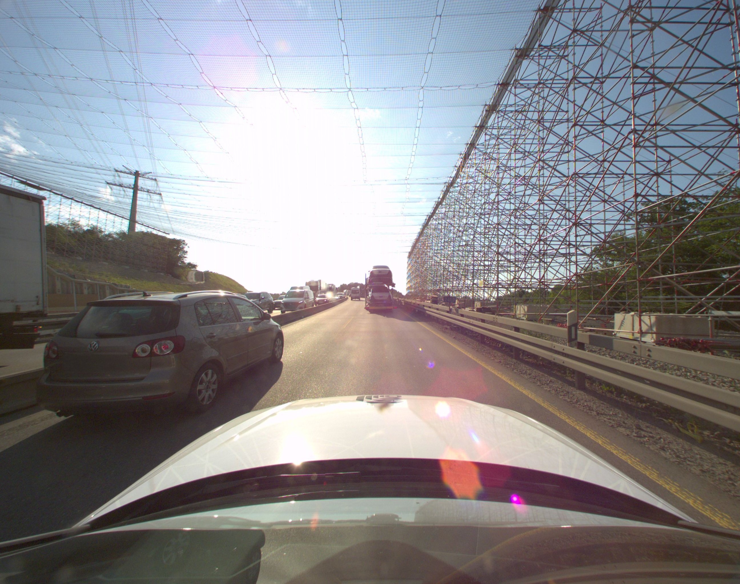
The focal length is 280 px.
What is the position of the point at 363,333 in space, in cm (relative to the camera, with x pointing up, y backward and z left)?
(-162, -1051, 46)

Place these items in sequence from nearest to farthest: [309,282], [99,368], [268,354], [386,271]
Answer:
[99,368], [268,354], [386,271], [309,282]

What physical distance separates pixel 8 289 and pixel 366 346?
849 cm

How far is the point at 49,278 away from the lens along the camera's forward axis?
7.12 m

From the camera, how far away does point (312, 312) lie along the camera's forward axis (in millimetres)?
21006

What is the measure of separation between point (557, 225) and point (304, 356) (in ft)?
63.0

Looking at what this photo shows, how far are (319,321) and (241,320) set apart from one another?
10.5 meters

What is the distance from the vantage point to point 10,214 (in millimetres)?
6455

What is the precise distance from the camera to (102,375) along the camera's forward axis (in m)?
2.43

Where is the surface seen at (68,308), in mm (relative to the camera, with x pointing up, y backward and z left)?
(-174, -2682, 2969)

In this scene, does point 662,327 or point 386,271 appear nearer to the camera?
point 662,327

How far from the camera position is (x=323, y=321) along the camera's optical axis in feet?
49.9

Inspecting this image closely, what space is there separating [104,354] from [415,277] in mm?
71726

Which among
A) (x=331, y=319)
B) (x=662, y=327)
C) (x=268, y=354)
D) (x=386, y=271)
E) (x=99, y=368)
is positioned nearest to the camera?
(x=99, y=368)

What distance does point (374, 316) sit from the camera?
18223 millimetres

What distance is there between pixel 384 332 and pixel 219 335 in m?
7.34

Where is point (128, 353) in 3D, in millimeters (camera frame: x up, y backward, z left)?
(-590, -2616, 2329)

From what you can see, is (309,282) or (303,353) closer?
(303,353)

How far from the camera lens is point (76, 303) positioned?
2691 millimetres

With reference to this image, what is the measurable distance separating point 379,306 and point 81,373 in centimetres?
2090

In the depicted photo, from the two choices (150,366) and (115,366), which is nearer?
(115,366)

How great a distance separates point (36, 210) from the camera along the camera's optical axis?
688cm

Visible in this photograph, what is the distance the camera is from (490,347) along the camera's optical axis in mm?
7383
